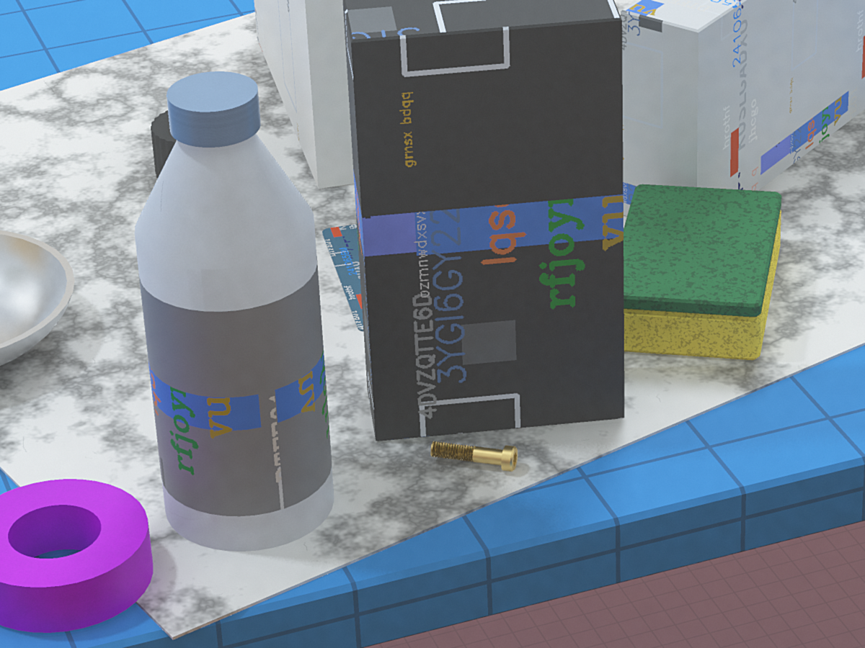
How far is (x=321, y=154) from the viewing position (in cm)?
118.2

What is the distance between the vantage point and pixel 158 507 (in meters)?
0.989

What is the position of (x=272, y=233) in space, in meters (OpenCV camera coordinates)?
(-0.053, -0.030, 0.910)

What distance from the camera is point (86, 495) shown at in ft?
3.163

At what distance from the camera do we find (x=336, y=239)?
1.151 m

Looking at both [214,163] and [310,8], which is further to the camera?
[310,8]

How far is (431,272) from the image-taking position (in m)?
0.985

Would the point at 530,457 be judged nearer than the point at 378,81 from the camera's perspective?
No

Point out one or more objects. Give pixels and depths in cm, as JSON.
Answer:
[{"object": "box", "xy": [488, 212], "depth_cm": 97.5}, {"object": "bolt", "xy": [477, 454], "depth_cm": 99.9}]

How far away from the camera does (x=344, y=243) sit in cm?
114.8

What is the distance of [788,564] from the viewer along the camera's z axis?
2311 mm

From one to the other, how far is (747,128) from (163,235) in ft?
1.075

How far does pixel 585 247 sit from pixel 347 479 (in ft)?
0.395

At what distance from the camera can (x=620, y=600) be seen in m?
2.278

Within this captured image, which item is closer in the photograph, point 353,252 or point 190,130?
point 190,130

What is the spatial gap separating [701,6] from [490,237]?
184mm

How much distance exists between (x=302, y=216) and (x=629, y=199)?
0.862ft

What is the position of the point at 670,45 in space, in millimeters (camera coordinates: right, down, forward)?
(95, -111, 1104)
